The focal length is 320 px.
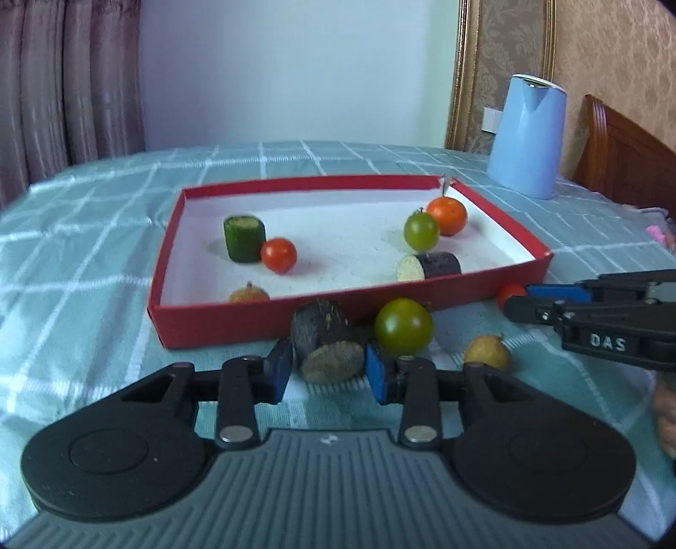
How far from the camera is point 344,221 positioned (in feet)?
1.035

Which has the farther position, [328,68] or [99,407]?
[328,68]

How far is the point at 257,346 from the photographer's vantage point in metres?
0.174

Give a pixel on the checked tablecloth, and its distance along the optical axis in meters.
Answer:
[85, 253], 0.238 meters

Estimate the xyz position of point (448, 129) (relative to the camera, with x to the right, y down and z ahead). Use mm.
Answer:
(414, -488, 973)

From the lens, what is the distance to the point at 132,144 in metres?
1.069

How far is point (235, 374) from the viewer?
0.289 feet

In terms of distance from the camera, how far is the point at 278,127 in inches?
43.37

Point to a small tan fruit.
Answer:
(248,293)

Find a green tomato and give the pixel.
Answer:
(403, 326)

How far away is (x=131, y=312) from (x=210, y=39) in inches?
46.64

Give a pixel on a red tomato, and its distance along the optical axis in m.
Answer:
(278, 255), 0.224 m

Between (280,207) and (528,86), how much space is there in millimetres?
490

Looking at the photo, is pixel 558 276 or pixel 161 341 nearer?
pixel 161 341

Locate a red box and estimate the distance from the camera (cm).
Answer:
(237, 323), 16.0 cm

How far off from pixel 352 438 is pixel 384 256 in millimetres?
216

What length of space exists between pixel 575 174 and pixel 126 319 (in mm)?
1534

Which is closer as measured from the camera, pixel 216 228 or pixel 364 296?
pixel 364 296

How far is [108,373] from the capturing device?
141 millimetres

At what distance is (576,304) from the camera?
0.140 metres

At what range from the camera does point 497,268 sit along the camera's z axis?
7.98 inches

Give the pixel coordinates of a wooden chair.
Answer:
(625, 148)

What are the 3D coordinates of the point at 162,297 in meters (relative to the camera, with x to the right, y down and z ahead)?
(-0.103, 0.018, 0.175)
